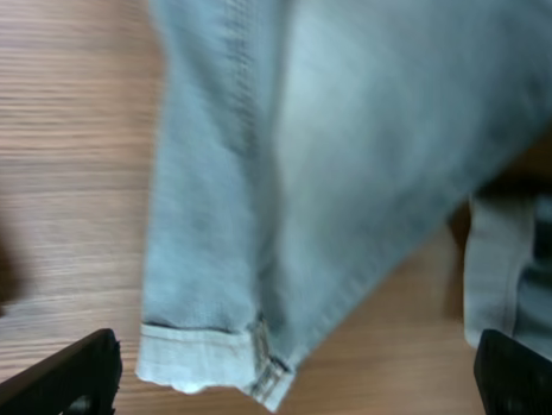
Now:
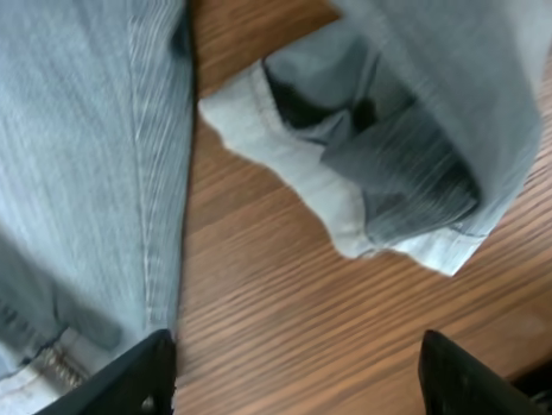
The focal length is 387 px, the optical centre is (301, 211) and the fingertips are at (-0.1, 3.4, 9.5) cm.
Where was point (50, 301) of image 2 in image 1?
[266, 281]
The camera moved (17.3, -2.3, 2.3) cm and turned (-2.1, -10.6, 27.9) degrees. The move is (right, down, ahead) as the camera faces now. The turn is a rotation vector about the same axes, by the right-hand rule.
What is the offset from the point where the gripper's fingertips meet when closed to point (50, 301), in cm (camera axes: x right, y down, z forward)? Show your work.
Match in image 1: (266, 281)
Lens distortion: small
With the camera's turn undone = (266, 281) rotated by (2.1, 10.6, -27.9) degrees = (369, 259)
Parallax in x = 369 − 50 = 319 px
Pixels from centre = 369 − 301 = 68 px
Depth = (focal length × move right − pixels from centre × move ahead) ÷ parallax = (387 × 17.3 − 68 × 2.3) ÷ 319 = (6695.1 − 156.4) ÷ 319 = 6538.7 ÷ 319 = 20.5 cm
Right of the camera ≈ -13.5 cm
Down from the camera ≈ 4.8 cm
From the fingertips = (right, down, depth) − fingertips = (-13.5, 4.8, 20.5) − (-0.1, 3.4, 9.5) = (-13.4, 1.4, 11.0) cm
Between the fingers? no
